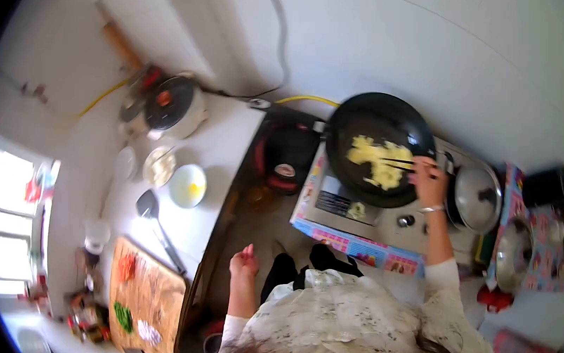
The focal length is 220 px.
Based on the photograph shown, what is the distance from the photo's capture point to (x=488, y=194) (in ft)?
1.575

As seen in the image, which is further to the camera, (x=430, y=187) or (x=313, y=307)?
(x=430, y=187)

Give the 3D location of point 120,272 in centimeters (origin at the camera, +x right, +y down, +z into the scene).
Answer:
(-66.8, 38.3, 63.6)

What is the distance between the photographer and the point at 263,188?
3.832ft

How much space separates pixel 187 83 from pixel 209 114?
15.2 centimetres

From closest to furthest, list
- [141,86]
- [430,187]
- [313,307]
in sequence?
[313,307] → [430,187] → [141,86]

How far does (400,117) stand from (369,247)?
1.489 feet

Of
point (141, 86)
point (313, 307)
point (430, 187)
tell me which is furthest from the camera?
point (141, 86)

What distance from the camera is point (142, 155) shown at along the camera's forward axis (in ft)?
2.520

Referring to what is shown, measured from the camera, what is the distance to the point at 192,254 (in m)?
0.669

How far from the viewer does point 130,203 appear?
0.722 m

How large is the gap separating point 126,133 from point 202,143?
0.357m

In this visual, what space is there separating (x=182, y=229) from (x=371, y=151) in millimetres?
660

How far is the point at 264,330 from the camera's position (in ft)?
0.714

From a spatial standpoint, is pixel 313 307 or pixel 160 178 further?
pixel 160 178

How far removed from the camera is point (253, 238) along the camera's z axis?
123.7 cm

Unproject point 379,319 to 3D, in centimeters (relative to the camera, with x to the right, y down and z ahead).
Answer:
(11.4, 17.5, 20.3)

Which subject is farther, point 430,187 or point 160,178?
point 160,178

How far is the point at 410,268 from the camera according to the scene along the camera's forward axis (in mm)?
663

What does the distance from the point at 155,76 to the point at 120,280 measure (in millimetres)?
822

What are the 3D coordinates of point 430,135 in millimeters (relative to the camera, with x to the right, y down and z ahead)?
(416, -117, 503)

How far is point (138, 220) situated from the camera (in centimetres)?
71.3

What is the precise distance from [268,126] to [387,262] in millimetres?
882
